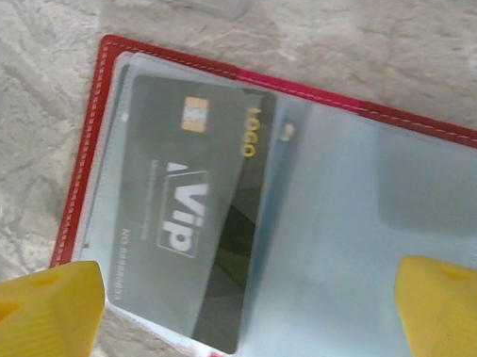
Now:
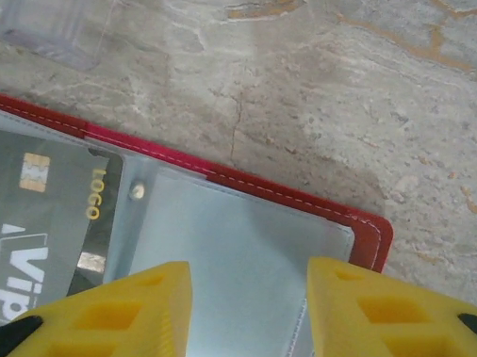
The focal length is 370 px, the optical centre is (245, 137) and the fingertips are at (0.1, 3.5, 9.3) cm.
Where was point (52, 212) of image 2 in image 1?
[210, 151]
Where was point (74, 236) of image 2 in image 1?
[231, 173]
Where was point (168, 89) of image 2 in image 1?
[314, 30]
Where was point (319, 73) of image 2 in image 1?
out of view
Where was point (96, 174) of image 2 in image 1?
[250, 113]
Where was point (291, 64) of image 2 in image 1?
out of view
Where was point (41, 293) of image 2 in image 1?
[202, 226]
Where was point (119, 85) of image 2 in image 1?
[265, 30]
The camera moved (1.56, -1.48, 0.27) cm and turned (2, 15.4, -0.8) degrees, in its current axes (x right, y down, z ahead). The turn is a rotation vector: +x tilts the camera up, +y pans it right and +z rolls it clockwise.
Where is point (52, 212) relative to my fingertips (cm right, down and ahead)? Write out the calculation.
Match in image 1: (210, 151)
Lens distortion: small
With the camera's turn undone = (210, 151) rotated by (-2, -15.4, 0.8) degrees = (104, 164)
Shift in x = 104 - 52 = 52 px
Pixels from centre = 104 - 245 = -141 px
Depth = (focal length · move right - pixels from centre · move ahead) / shift = (370 · 1.56 - (-141) · 0.27) / 52 = (577.2 - (-38.07)) / 52 = 615.27 / 52 = 11.8 cm
Right of the camera = (x - centre x) · depth / focal length = (52 - 245) · 11.8 / 370 = -6.2 cm
Down from the camera = (y - centre y) · depth / focal length = (212 - 137) · 11.8 / 370 = 2.4 cm
Offset = (right, down, depth) - fingertips = (-6.2, 2.4, 11.8) - (0.1, 3.5, 9.3) = (-6.3, -1.1, 2.5) cm
Is that point where the fingertips would close? no
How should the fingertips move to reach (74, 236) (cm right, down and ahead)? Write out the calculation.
Match in image 1: (231, 173)
Lens distortion: small
With the camera's turn undone = (231, 173) rotated by (-2, -15.4, 0.8) degrees = (127, 187)
Shift in x = 127 - 74 = 53 px
Pixels from centre = 127 - 245 = -118 px
Depth = (focal length · move right - pixels from centre · move ahead) / shift = (370 · 1.56 - (-118) · 0.27) / 53 = (577.2 - (-31.86)) / 53 = 609.06 / 53 = 11.5 cm
Right of the camera = (x - centre x) · depth / focal length = (74 - 245) · 11.5 / 370 = -5.3 cm
Down from the camera = (y - centre y) · depth / focal length = (236 - 137) · 11.5 / 370 = 3.1 cm
Offset = (right, down, depth) - fingertips = (-5.3, 3.1, 11.5) - (0.1, 3.5, 9.3) = (-5.4, -0.4, 2.2) cm
Is that point where the fingertips would close? no
